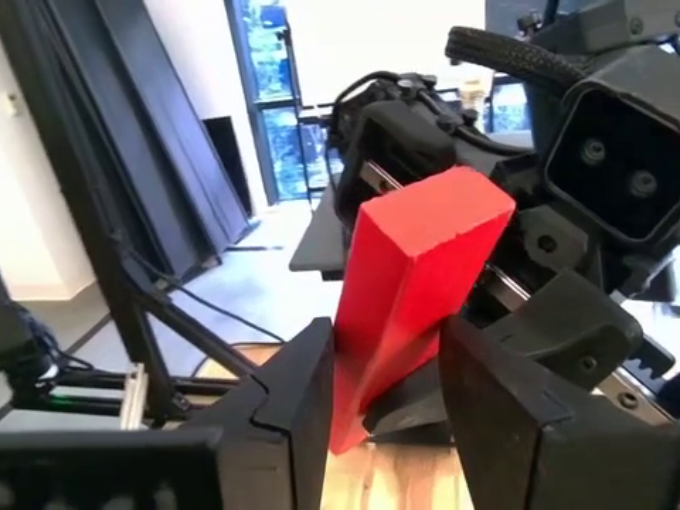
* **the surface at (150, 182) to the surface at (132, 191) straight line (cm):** 15
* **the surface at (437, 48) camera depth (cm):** 273
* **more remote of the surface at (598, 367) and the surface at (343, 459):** surface at (343, 459)
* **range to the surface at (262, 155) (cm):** 352
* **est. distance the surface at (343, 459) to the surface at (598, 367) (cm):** 49
